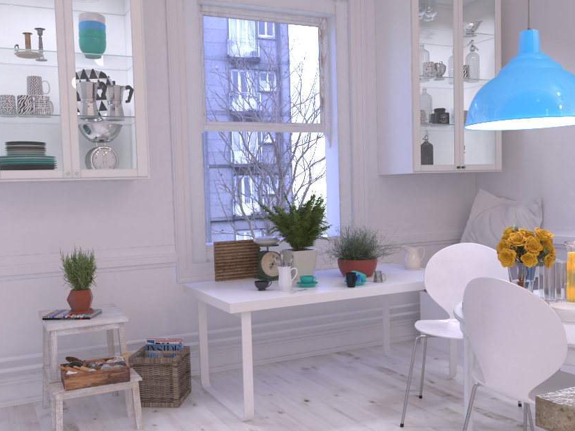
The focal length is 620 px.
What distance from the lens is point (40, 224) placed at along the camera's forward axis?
11.4ft

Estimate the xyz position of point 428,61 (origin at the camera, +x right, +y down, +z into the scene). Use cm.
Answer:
(95, -104, 424)

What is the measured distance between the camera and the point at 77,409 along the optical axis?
3301mm

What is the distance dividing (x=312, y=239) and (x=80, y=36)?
1.69 metres

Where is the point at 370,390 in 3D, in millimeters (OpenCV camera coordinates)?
(473, 993, 3510)

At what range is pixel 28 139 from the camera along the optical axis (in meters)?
3.08

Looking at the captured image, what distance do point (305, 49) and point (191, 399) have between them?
2508 mm

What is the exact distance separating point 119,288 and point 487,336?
2320 millimetres

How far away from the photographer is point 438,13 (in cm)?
426

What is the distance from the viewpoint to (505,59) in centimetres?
467

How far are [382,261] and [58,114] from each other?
2.51 meters

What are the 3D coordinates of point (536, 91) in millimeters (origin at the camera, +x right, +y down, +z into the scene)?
(1008, -502, 2549)

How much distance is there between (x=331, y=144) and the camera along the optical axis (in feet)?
14.8

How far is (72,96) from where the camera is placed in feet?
10.4

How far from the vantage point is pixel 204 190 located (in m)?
7.45

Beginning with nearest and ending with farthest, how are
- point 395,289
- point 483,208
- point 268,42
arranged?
point 395,289 → point 268,42 → point 483,208

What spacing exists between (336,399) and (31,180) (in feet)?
6.50

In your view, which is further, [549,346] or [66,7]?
[66,7]

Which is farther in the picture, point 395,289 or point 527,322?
point 395,289

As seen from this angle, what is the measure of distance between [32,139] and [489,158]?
309 centimetres

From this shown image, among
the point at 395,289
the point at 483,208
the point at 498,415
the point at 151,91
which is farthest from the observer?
the point at 483,208

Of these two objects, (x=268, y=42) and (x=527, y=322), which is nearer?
(x=527, y=322)

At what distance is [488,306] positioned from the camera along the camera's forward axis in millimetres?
2092
